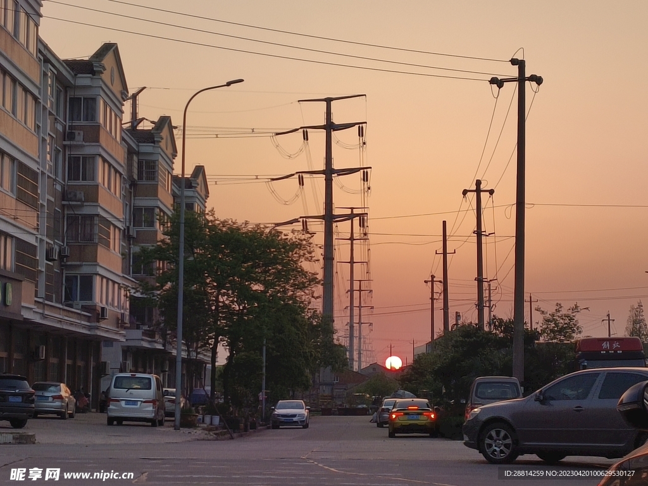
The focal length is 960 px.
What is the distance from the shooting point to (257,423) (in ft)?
163

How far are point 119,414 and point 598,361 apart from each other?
1708cm

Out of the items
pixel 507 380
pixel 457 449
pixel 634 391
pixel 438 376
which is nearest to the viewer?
pixel 634 391

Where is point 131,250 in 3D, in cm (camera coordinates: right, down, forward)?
(-1330, 50, 6644)

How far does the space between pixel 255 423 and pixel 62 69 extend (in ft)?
69.4

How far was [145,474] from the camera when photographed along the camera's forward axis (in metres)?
13.7

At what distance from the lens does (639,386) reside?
4551 millimetres

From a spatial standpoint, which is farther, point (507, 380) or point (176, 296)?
point (176, 296)

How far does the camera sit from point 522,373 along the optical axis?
2902 cm

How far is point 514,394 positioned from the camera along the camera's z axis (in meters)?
26.5

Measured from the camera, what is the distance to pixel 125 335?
5984 cm

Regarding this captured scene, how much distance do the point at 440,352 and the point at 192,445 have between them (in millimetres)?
30104

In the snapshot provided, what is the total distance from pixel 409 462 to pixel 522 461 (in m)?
2.23

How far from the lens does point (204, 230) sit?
4338cm

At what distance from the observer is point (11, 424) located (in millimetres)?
29906

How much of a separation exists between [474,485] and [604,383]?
431 centimetres

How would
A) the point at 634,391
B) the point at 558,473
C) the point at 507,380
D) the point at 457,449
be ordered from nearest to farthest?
the point at 634,391 < the point at 558,473 < the point at 457,449 < the point at 507,380

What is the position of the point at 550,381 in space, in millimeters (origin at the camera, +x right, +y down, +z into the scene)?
(8282, 5062, 35125)

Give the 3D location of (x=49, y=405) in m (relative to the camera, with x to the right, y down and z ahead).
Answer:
(-11.21, 6.64, 39.12)

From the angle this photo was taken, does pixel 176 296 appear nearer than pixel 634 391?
No

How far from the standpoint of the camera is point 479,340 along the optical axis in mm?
39031

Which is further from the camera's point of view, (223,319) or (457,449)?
(223,319)

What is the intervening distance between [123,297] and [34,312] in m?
17.4
